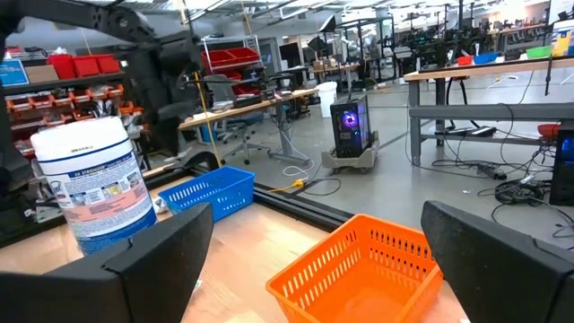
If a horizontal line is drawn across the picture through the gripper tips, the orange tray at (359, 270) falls below it.
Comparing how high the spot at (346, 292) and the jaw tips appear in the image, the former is lower.
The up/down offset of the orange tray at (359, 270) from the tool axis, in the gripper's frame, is 0.184 meters down.
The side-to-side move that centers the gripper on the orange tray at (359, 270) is 0.072 meters right.
